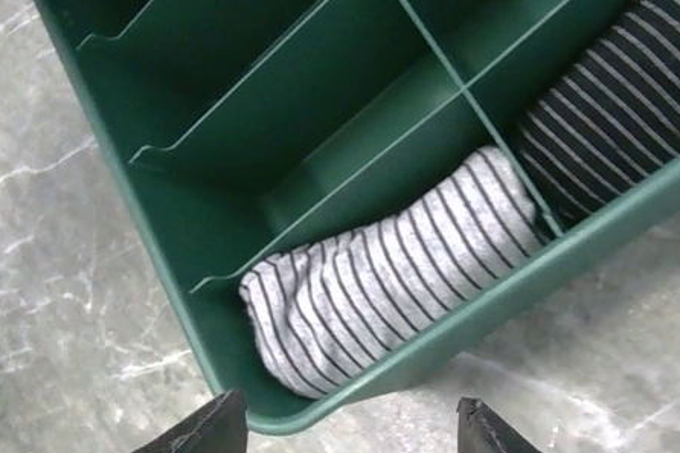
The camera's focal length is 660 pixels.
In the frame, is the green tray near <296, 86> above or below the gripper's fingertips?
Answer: In the frame, the green tray near <296, 86> is above the gripper's fingertips.
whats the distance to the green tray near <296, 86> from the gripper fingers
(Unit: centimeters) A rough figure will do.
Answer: 16 centimeters in a straight line.
